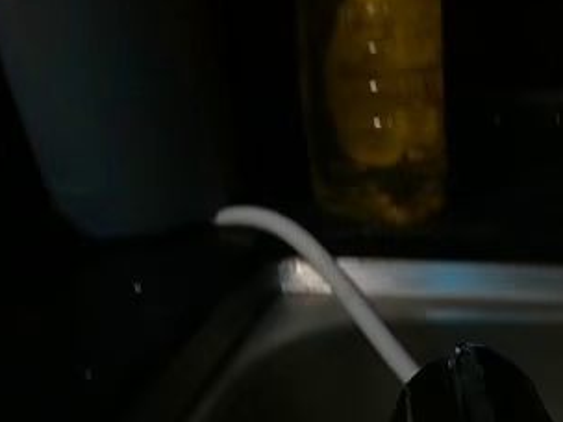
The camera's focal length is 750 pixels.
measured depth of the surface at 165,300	14.8 in
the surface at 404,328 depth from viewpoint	15.5 in
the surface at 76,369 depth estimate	12.8 in
